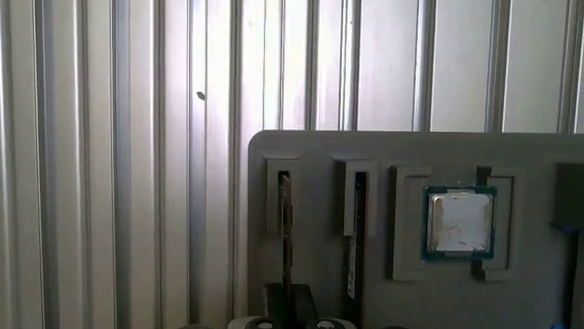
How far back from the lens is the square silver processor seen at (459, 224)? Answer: 20.0 centimeters
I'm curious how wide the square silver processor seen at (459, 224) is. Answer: 3.3 centimeters
